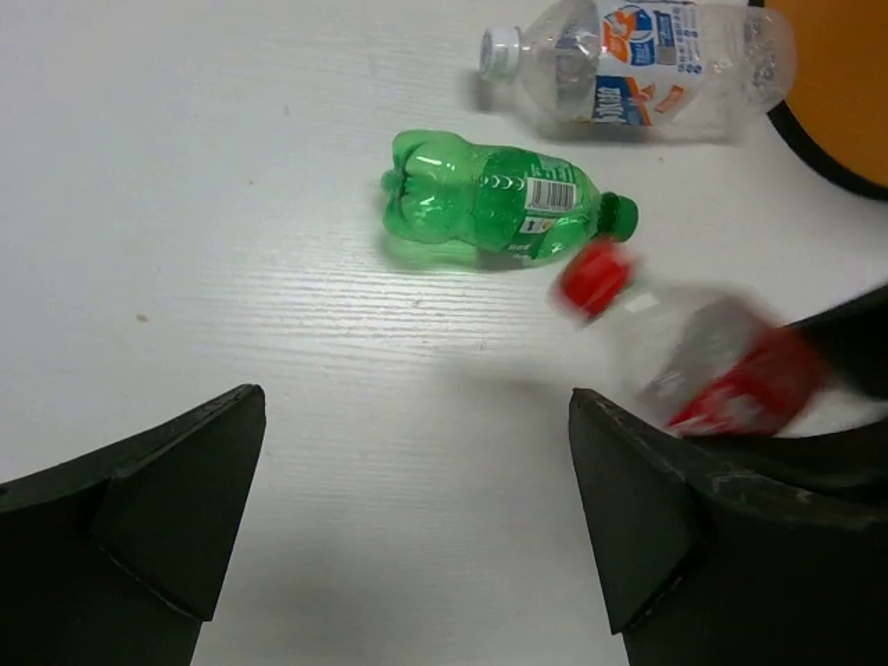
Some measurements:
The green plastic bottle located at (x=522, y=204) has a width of 0.06 m.
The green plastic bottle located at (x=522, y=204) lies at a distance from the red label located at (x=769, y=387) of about 0.16 m.
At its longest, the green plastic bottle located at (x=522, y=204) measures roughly 0.16 m.
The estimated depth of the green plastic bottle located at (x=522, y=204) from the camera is 0.29 m.
